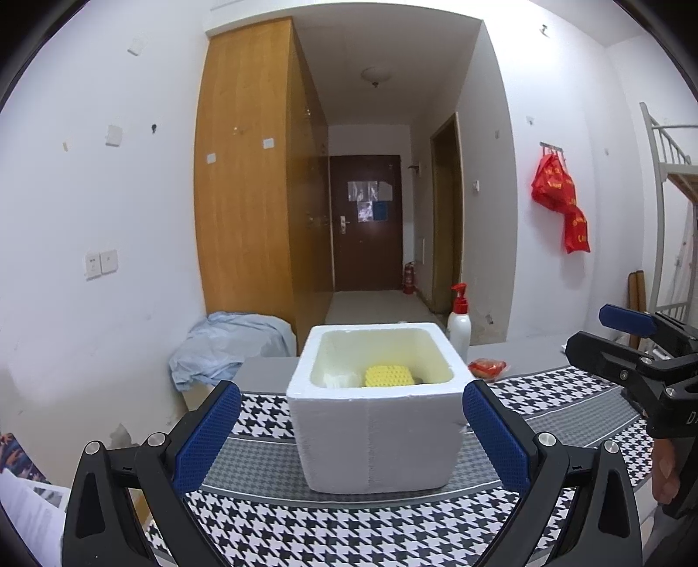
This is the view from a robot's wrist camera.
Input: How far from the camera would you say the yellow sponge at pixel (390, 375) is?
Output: approximately 0.361m
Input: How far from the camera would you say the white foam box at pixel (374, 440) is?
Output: approximately 0.234m
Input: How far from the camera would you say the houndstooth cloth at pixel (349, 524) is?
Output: approximately 0.227m
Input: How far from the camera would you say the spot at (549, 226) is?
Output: approximately 1.214m
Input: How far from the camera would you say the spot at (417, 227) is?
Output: approximately 3.506m
